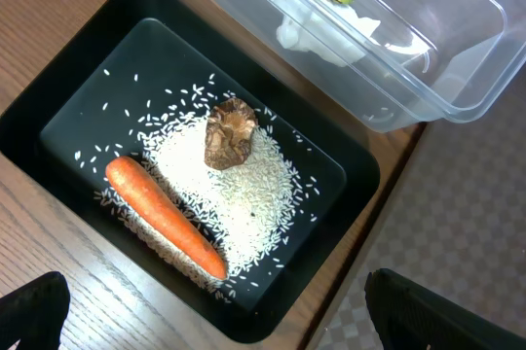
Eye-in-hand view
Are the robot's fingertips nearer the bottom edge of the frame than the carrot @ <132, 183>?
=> Yes.
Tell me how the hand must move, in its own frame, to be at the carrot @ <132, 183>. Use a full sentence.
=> The hand-frame displacement from the fingertips to the carrot @ <132, 183> is 68 mm left, 45 mm down and 154 mm forward.
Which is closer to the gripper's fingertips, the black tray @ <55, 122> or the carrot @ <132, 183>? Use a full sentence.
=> Of the carrot and the black tray @ <55, 122>, the fingertips are closer to the carrot.
